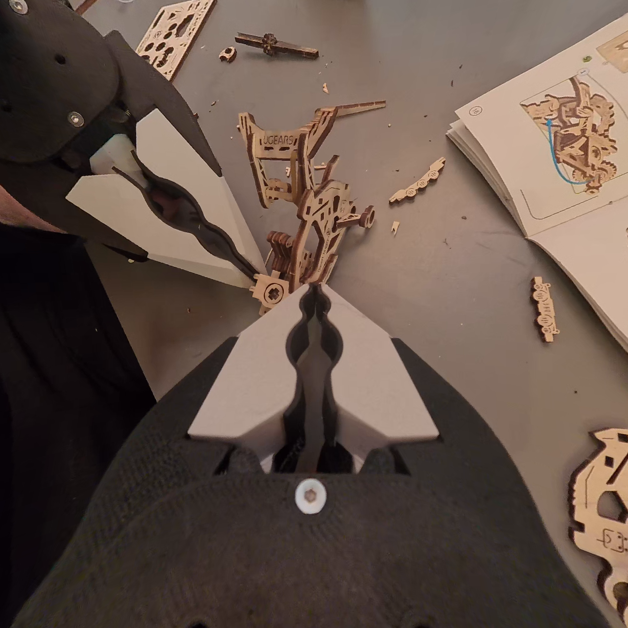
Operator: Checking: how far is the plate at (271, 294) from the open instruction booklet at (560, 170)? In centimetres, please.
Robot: 16.5 cm
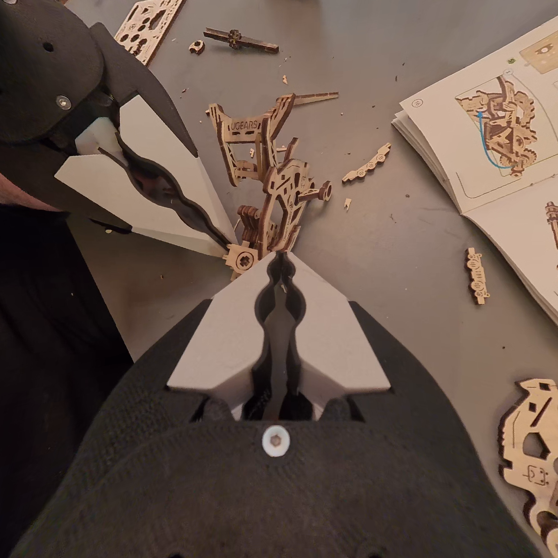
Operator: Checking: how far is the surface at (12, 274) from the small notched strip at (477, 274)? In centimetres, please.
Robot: 37.7 cm
